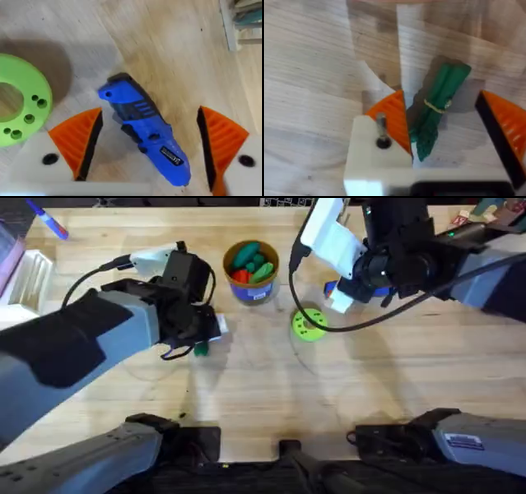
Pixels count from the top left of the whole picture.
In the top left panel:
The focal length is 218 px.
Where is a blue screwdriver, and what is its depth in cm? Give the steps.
Position in the image: (146, 137)
Edge pixels: (135, 141), (163, 120)
Size in pixels = √((163 − 135)² + (141 − 120)²) = 35 px
Actual size ≈ 4.4 cm
Depth = focal length × actual size ÷ size in pixels = 218 × 4.4 ÷ 35 = 27.4 cm
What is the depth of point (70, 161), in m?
0.119
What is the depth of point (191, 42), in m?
0.327
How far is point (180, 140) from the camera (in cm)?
36.0
